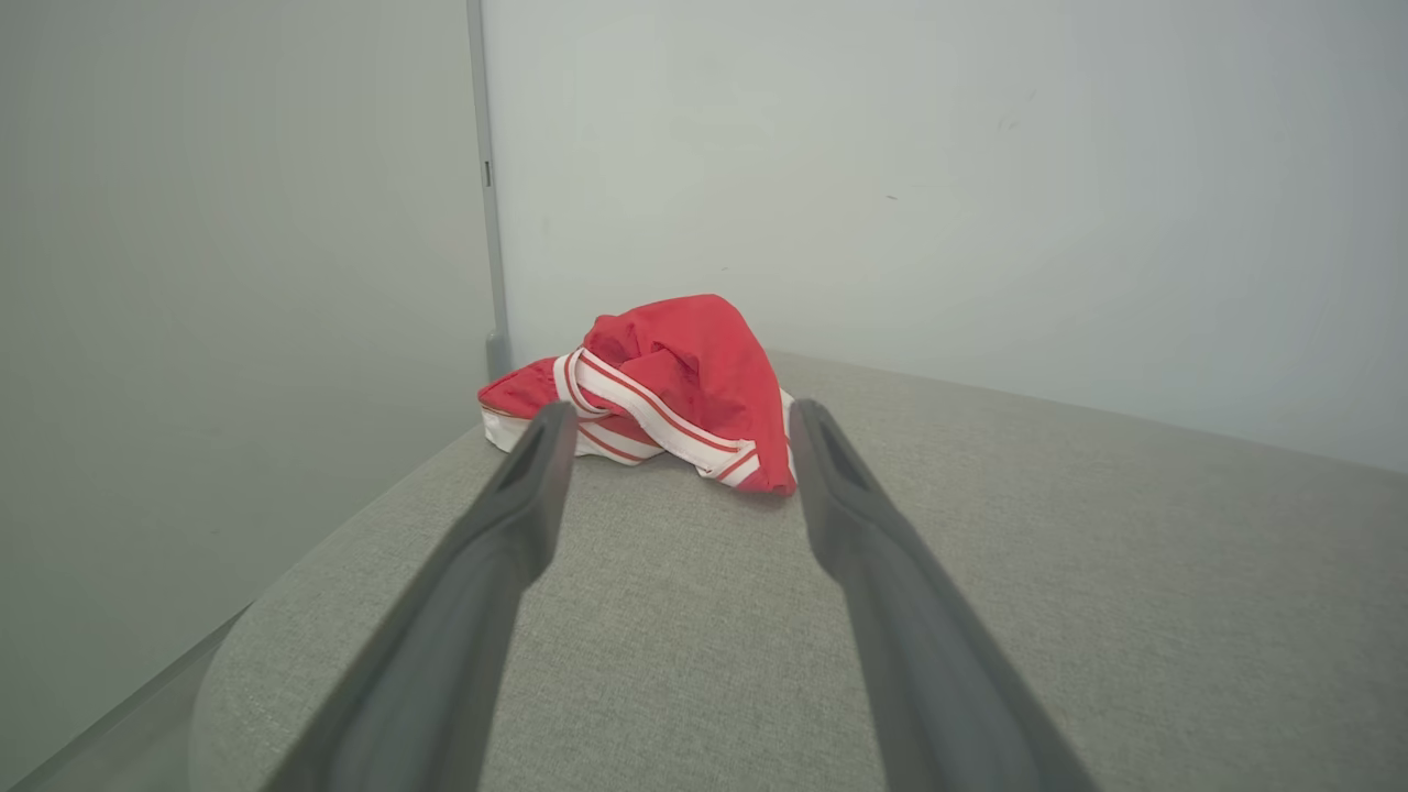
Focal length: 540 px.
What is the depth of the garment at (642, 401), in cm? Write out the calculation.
True size ≈ 11.7 cm
Edges: (632, 465), (660, 301)
Size in the image = √((660 - 632)² + (465 - 301)²) = 166 px
Distance from the camera = focal length · true size / size in the image = 540 · 11.7 / 166 = 38.1 cm
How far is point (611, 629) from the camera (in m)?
0.261
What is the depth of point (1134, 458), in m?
0.395
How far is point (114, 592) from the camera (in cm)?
47.0
